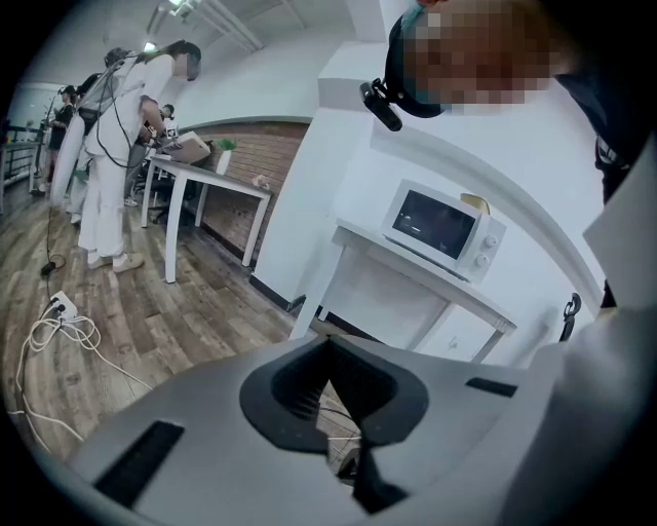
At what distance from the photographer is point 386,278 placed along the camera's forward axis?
101.0 centimetres

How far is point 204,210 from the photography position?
171.5cm

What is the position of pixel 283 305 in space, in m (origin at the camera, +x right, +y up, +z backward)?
(-0.326, -0.338, -1.117)

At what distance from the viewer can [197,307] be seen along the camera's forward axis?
0.77 metres

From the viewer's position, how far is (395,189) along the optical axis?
0.93 m

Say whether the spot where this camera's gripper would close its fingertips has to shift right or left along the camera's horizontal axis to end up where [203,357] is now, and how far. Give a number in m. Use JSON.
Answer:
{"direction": "left", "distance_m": 0.592}

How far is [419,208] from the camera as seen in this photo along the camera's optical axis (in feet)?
1.68

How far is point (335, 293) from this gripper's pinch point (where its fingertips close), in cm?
106.3

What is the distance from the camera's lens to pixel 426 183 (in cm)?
85.1

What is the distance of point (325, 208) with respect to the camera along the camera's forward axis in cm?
92.3

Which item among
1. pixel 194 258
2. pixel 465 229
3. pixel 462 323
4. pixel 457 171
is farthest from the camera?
pixel 194 258

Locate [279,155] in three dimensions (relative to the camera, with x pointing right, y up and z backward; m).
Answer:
(-0.433, 0.963, -1.222)

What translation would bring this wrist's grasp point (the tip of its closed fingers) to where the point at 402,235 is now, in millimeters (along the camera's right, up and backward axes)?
(279, 149, -439)

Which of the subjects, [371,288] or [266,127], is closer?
[371,288]

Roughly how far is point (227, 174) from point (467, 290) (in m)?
2.24

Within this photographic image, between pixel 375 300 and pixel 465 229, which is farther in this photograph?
pixel 375 300

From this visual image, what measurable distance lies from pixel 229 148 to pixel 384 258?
4.271 ft

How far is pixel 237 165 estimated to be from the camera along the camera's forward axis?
1421mm

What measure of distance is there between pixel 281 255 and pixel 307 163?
655 millimetres

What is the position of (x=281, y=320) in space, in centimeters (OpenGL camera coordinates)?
(-31.9, -41.6, -102.3)

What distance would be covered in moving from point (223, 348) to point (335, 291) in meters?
0.81

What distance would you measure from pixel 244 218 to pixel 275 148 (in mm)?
749

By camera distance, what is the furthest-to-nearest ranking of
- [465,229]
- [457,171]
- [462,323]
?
[462,323]
[457,171]
[465,229]

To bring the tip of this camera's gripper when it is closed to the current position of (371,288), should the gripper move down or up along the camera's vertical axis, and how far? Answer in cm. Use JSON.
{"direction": "down", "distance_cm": 13.9}

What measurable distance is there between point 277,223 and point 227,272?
0.66 m

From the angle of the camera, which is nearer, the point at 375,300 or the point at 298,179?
the point at 298,179

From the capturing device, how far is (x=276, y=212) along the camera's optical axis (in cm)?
105.4
